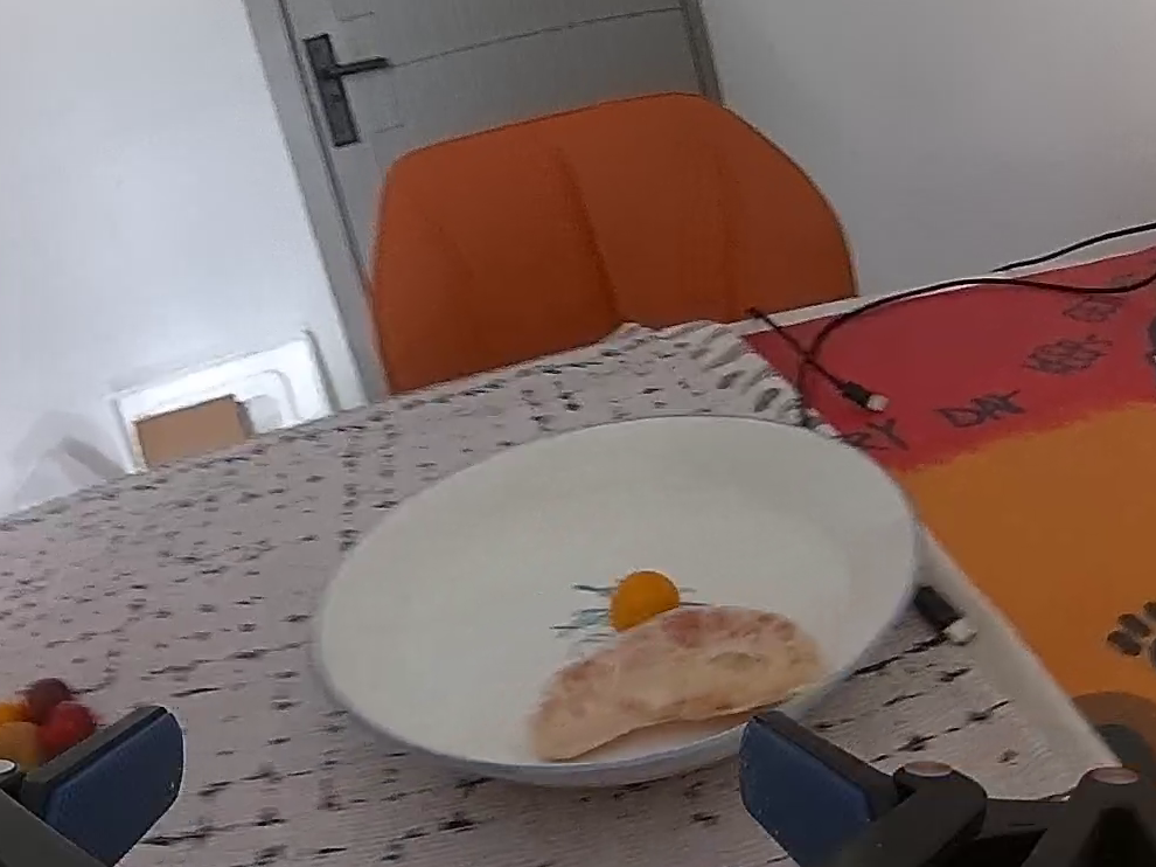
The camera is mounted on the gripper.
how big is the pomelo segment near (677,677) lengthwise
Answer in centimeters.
8.2 centimeters
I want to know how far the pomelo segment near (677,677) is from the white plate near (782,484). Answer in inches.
4.3 inches
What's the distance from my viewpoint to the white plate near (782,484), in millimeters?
315 millimeters
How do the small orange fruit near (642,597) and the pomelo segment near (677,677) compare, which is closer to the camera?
The pomelo segment
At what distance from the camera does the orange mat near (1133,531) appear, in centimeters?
26.7 centimeters
